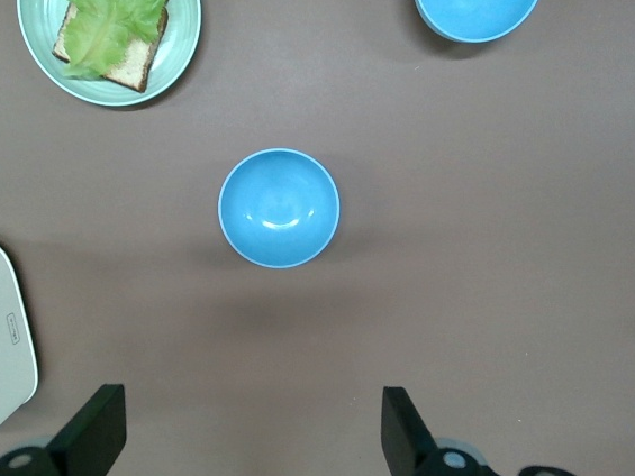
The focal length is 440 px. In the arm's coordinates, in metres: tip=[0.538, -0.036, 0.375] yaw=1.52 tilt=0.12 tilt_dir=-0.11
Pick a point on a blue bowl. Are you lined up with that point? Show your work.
Blue bowl: at (278, 203)
Going straight down, the gripper lands at: (276, 218)
Error right in the image ≈ 0.002 m
Error up in the image ≈ 0.018 m
Image right, in the arm's axes = (cos(yaw), sin(yaw)) = (cos(1.52), sin(1.52)) = (0.051, 0.999)
Image up, in the arm's axes = (-sin(yaw), cos(yaw)) = (-0.999, 0.051)
Move = error right × image right + error up × image up = 0.002 × (0.051, 0.999) + 0.018 × (-0.999, 0.051) = (-0.018, 0.003) m
Goal = tip + move = (0.538, -0.036) + (-0.018, 0.003) = (0.520, -0.033) m
Length of the move = √((-0.018)² + 0.003²) = 0.018 m
Lined up (within 0.02 m)? 0.018 < 0.02, so yes
